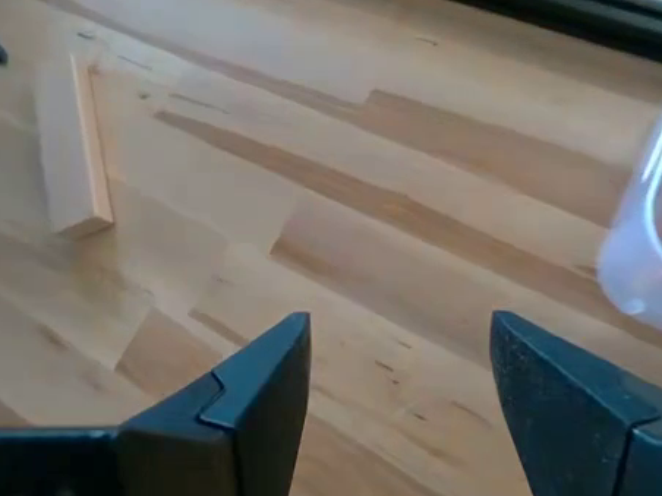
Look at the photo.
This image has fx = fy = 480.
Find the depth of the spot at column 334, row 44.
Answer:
29.1 cm
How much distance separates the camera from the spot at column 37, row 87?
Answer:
32.8 cm
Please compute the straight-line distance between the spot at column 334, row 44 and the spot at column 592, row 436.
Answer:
27.4 cm
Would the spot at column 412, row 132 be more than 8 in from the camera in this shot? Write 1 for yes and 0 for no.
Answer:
1
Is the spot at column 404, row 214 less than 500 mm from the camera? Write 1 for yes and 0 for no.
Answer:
1
